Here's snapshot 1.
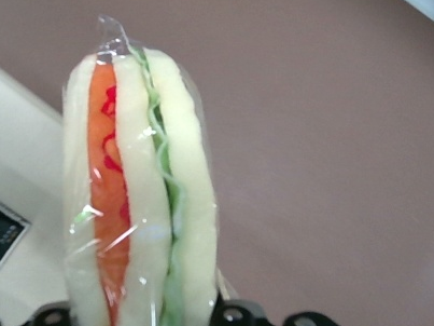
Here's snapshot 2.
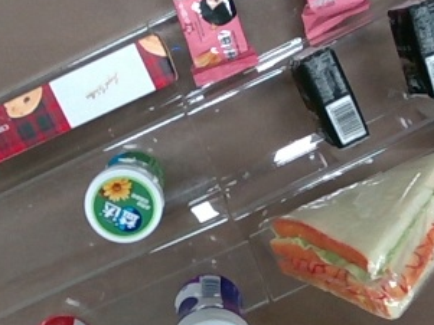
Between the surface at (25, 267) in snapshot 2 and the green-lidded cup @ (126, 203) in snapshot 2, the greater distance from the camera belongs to the surface at (25, 267) in snapshot 2.
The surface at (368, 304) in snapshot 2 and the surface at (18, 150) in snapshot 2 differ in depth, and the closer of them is the surface at (368, 304) in snapshot 2.
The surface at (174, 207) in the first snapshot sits 5.2 in from the camera.
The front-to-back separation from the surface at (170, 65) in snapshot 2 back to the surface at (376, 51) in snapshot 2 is 4.4 in.
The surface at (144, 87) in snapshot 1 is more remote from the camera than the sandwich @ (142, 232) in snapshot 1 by 1.0 in.
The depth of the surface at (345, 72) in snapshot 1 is 18.1 in.
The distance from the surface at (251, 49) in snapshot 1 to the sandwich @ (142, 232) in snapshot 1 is 13.9 in.
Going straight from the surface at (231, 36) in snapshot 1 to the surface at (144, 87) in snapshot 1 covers 12.1 in.
